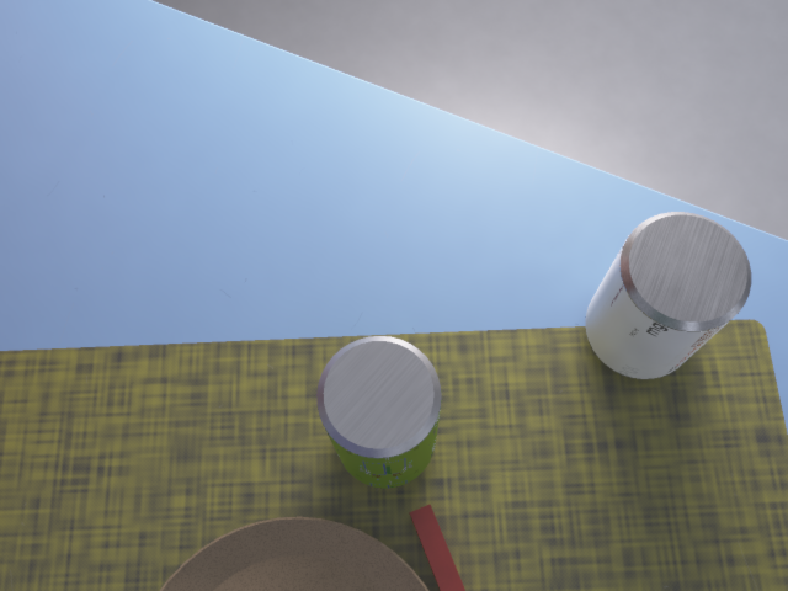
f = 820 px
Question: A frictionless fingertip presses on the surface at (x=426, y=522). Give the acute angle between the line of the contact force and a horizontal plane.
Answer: 90°

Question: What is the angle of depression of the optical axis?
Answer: 69°

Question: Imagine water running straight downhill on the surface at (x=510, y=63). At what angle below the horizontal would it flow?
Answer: 0°

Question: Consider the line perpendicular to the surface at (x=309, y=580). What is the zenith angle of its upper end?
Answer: 0°

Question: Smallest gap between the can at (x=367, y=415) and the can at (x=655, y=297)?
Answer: 12 cm

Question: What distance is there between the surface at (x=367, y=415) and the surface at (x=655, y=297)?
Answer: 17 cm

